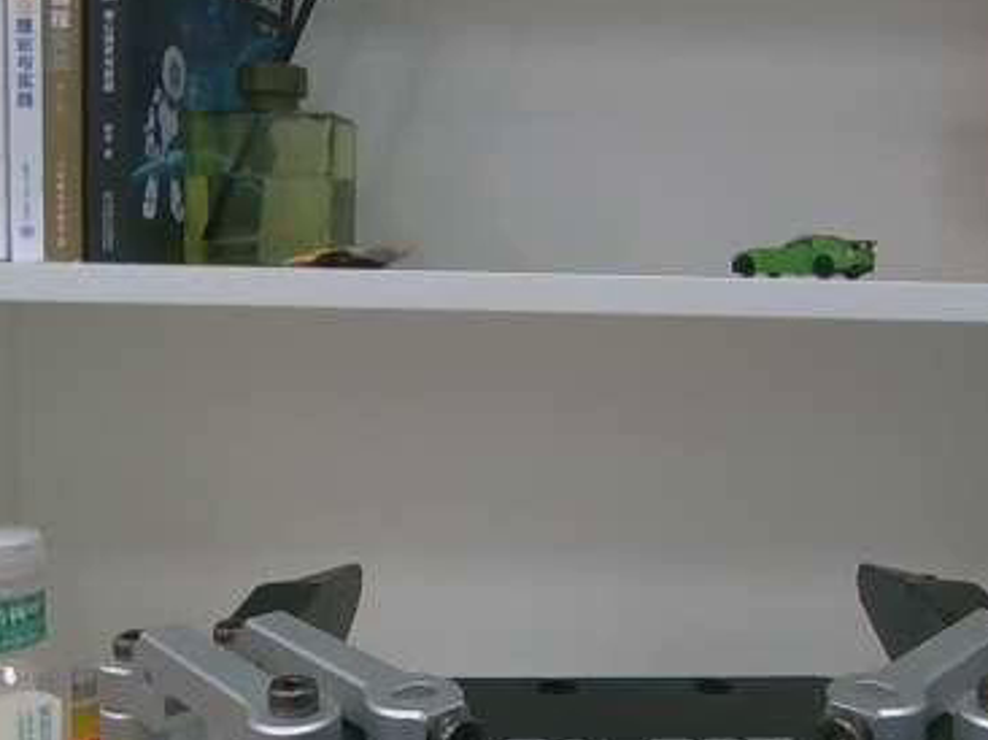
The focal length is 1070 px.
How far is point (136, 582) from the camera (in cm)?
75.9
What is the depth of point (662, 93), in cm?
73.3
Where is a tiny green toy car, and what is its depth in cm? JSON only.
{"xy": [808, 257], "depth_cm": 59.3}
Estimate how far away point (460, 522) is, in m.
0.75
